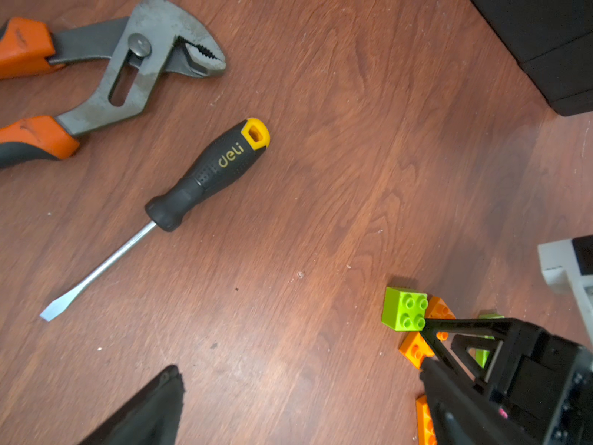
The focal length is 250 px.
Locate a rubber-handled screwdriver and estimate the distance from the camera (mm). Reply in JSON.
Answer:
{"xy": [201, 173], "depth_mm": 158}

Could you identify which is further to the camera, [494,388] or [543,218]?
[543,218]

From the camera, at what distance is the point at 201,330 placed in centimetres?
18.1

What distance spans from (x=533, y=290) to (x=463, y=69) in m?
0.279

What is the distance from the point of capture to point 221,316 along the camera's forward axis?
0.186 meters

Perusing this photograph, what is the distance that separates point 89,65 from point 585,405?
1.150 feet

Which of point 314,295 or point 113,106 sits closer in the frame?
point 113,106

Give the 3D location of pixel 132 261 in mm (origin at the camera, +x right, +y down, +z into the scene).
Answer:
(-106, 24, 166)

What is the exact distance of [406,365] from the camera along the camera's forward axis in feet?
0.803

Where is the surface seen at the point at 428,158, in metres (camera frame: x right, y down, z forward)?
(0.136, -0.061, 0.251)

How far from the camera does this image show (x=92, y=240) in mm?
159

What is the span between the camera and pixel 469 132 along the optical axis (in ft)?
0.888

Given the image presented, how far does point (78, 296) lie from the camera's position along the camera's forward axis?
15.5 centimetres

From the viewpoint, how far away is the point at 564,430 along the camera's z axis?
5.38 inches

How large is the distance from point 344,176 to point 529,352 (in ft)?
0.572

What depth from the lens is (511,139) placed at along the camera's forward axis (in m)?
0.297

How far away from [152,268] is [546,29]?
16.42 inches

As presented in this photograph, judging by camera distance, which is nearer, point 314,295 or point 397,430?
point 314,295
